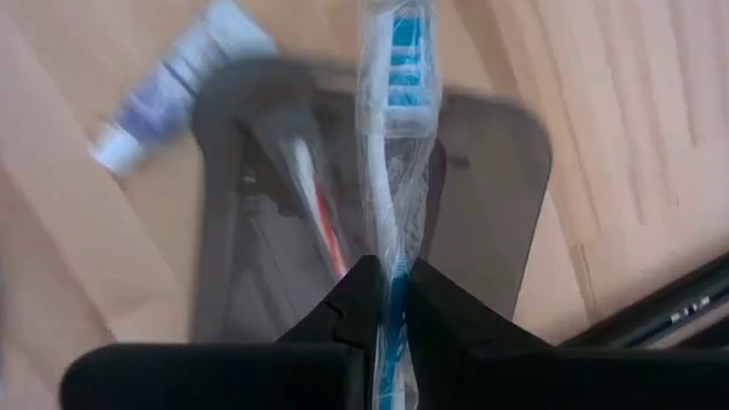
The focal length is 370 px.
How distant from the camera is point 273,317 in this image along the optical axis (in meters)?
0.224

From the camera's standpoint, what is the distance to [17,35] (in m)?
0.174

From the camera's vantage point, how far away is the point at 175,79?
17.6cm

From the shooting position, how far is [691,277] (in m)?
0.273

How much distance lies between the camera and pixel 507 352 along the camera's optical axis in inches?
2.19

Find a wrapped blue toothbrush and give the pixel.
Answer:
(392, 125)

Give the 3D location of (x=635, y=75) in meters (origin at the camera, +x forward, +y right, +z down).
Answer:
(0.238, 0.179, -0.086)

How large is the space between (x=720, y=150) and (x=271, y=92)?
312mm

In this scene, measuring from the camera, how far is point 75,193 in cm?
19.1

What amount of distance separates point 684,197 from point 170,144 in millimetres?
343

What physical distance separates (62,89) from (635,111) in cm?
33.6

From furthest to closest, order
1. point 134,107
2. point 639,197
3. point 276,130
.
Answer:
point 639,197
point 276,130
point 134,107

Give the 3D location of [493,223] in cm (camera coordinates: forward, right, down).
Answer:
(23.8, 8.5, 1.1)

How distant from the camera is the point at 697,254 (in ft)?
0.907

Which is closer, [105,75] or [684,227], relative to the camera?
[105,75]

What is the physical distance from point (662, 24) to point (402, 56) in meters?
0.239

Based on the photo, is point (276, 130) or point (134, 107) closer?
point (134, 107)

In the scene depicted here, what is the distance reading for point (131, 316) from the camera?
20.9 cm
